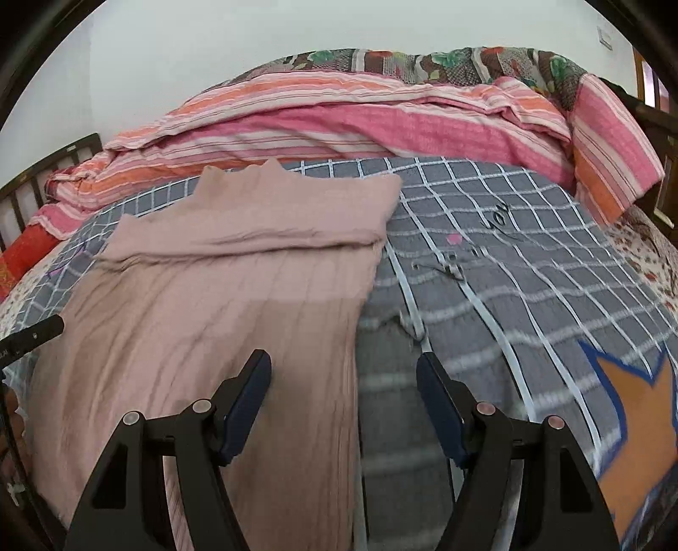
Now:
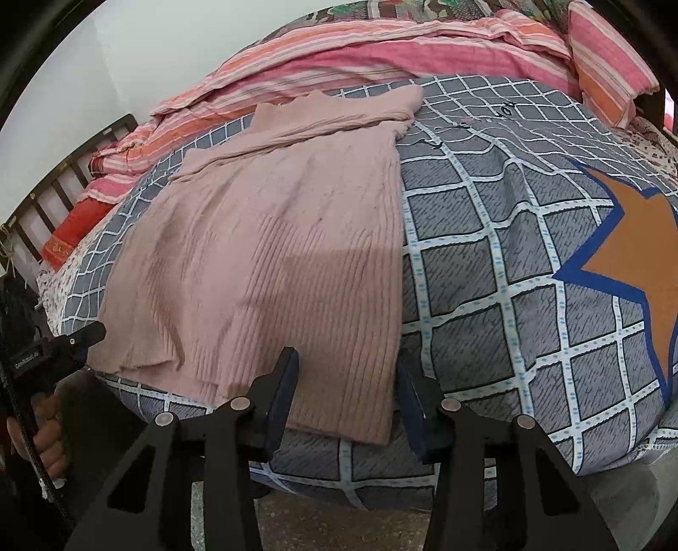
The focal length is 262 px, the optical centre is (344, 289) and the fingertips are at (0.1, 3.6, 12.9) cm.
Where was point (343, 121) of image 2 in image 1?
[290, 238]
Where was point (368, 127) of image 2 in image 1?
[321, 253]
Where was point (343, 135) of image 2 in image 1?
[289, 260]
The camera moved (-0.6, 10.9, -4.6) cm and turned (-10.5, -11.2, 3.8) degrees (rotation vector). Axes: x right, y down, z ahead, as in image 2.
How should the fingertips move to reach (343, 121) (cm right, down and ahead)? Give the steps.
In image 1: (290, 238)
Lens distortion: too large to triangulate
Depth ≈ 25.0 cm
Right of the camera ≈ -0.1 cm
Down from the camera ≈ -18.8 cm
From the fingertips = (right, down, depth) - fingertips = (-0.1, -18.8, 25.0) - (0.1, 3.6, 12.9) = (-0.2, -22.4, 12.1) cm
Between the fingers? no
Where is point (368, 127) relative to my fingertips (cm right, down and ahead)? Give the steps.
In image 1: (321, 253)
Lens distortion: too large to triangulate
Depth ≈ 23.5 cm
Right of the camera ≈ 2.5 cm
Down from the camera ≈ -16.9 cm
From the fingertips = (right, down, depth) - fingertips = (2.5, -16.9, 23.5) - (0.1, 3.6, 12.9) = (2.4, -20.5, 10.6) cm
Between the fingers? no
